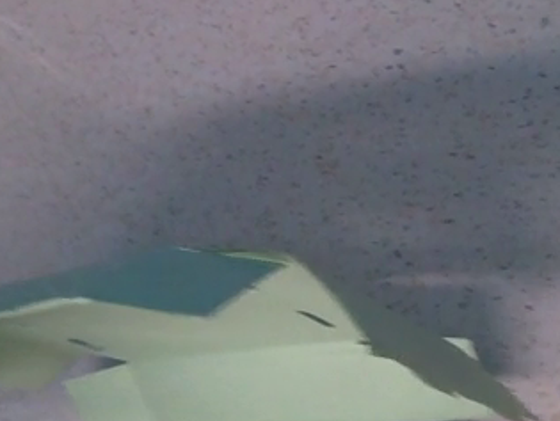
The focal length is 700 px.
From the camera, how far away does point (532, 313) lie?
28.5 centimetres

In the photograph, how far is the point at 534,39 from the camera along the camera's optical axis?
318 mm

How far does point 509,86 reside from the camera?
0.32 meters

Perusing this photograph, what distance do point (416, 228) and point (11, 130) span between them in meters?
0.34

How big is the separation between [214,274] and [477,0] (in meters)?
0.22

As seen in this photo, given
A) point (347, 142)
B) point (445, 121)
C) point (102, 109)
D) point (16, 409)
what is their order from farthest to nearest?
point (102, 109)
point (16, 409)
point (347, 142)
point (445, 121)

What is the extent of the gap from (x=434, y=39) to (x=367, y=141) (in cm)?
6.0

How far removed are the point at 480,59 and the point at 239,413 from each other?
0.20 m

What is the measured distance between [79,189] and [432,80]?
0.24 metres

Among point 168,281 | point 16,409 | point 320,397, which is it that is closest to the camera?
point 168,281

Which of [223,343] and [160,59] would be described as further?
[160,59]

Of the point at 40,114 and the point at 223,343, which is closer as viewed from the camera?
the point at 223,343

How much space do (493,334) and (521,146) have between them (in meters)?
0.08

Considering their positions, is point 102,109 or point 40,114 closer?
point 102,109

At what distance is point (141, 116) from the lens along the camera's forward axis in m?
0.45

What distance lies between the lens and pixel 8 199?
50.0 centimetres

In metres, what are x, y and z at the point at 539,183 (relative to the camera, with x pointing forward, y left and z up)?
(0.298, -0.111, 0.011)

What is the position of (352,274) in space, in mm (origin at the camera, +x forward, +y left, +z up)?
(335, -35, -31)

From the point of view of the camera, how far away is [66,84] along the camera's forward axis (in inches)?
19.70

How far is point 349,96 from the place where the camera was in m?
0.36

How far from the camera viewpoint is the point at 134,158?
0.44m

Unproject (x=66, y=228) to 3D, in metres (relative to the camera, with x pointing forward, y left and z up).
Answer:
(0.458, 0.140, -0.012)

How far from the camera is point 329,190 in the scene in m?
0.35
